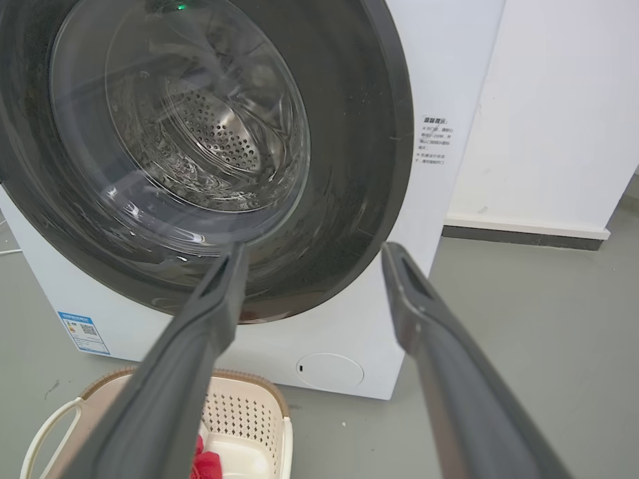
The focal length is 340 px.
The nearer to the camera, of the white wall at x=559, y=126 and the spot at pixel x=15, y=31, is the spot at pixel x=15, y=31.
Measured from the camera, the spot at pixel x=589, y=425 is 23.9 in away.
The distance from the camera to the spot at pixel x=271, y=260 is 16.9 in.
From the viewpoint of this photo, the spot at pixel x=202, y=57 is 14.2 in away.
In the real scene, the white wall at x=559, y=126 and the spot at pixel x=589, y=425 are separated by 27.3 in, point to point.
The depth of the spot at pixel x=452, y=25 is 11.4 in.
The nearer to the camera, of the spot at pixel x=537, y=404 and the spot at pixel x=201, y=61, is the spot at pixel x=201, y=61.
